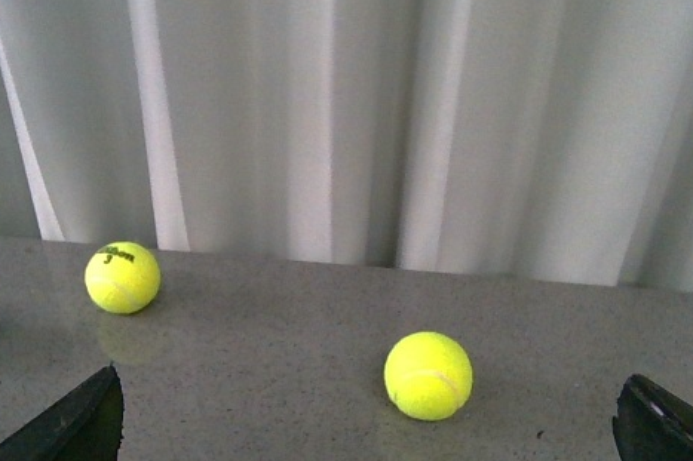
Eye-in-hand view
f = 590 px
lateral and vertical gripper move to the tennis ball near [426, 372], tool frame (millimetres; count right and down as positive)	+78, +229
